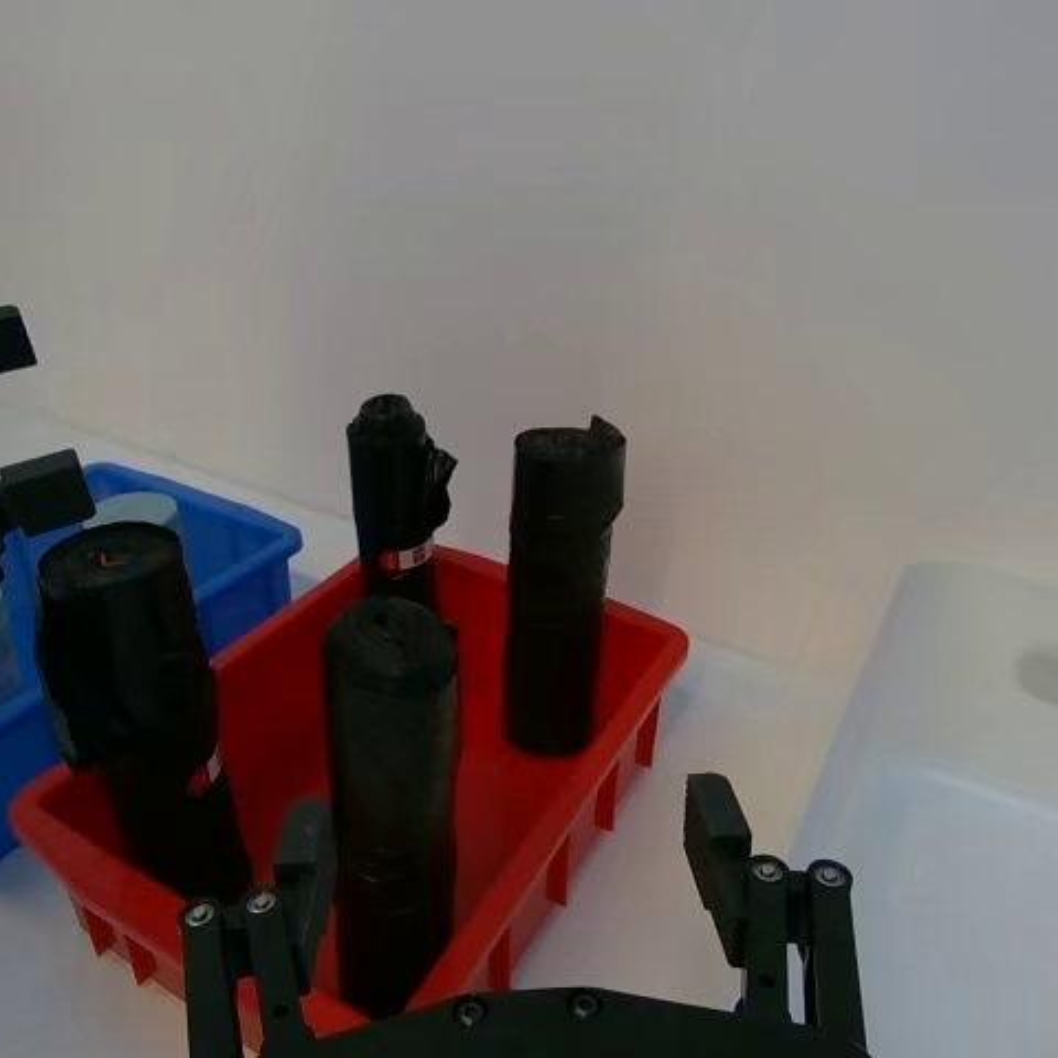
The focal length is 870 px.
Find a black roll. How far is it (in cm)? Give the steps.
Location: (569, 472)
Opposite edges: (510, 582), (605, 587)
Size in the image = √((605 - 510)² + (587 - 582)²) = 95 px
Actual size ≈ 4.2 cm
Distance from the camera = focal length × actual size / size in the image = 870 × 4.2 / 95 = 38.5 cm
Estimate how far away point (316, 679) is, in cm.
43.8
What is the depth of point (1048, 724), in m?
0.386
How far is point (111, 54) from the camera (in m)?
0.565
